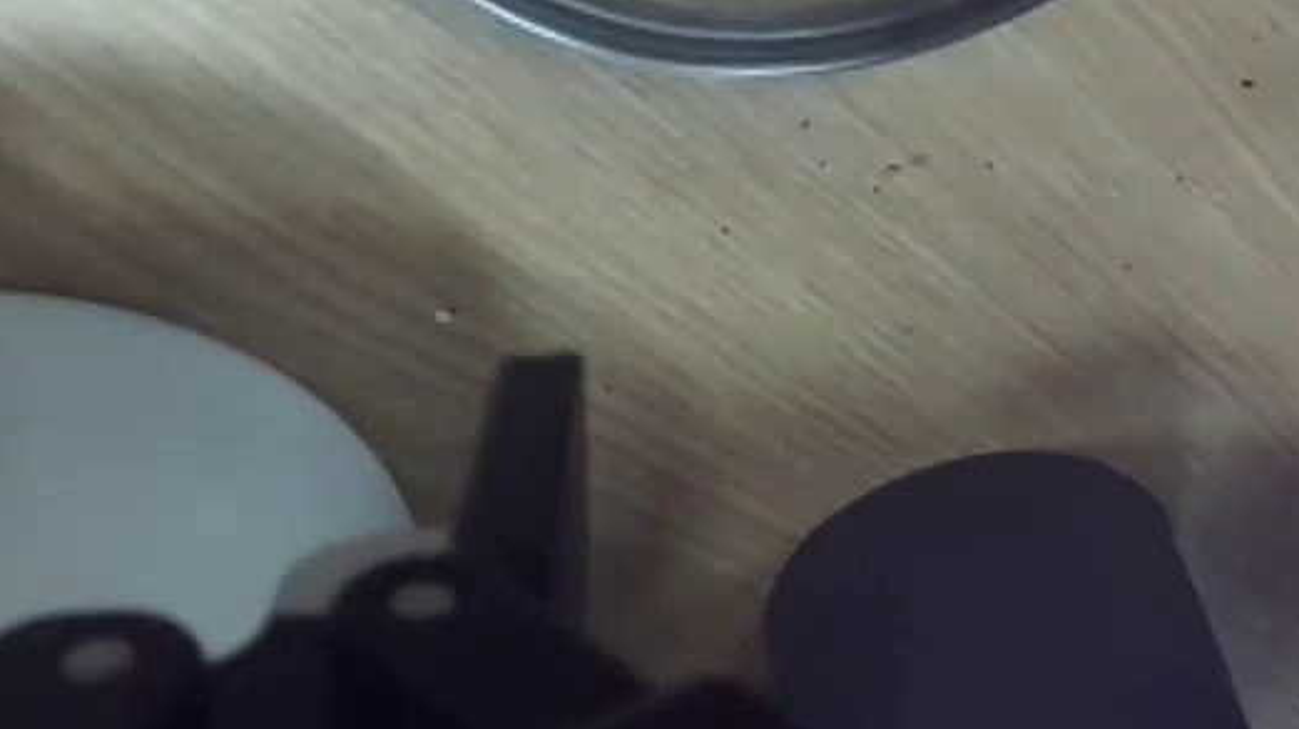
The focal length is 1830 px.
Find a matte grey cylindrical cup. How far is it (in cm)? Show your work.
Position in the image: (991, 648)
Edges: (771, 656), (1213, 633)
Size in the image = √((1213 − 771)² + (656 − 633)²) = 443 px
Real size ≈ 9.2 cm
Distance = focal length × real size ÷ size in the image = 1830 × 9.2 ÷ 443 = 38.0 cm
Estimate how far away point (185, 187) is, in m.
0.31
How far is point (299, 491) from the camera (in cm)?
30.2
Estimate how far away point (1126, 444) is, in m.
0.39
